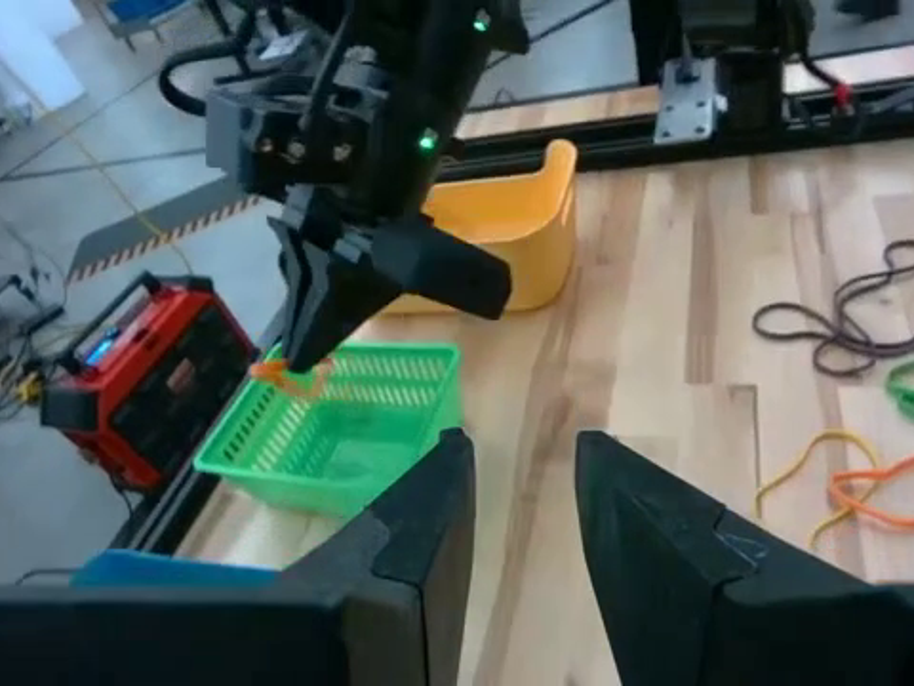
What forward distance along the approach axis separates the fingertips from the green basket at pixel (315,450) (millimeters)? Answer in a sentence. Measured along the approach axis, the fingertips are short of the green basket at pixel (315,450) by 293 mm.
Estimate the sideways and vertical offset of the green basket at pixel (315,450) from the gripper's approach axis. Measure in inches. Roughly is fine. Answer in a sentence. Aligning the claw with the green basket at pixel (315,450) in gripper coordinates takes 5 in left and 6 in down.
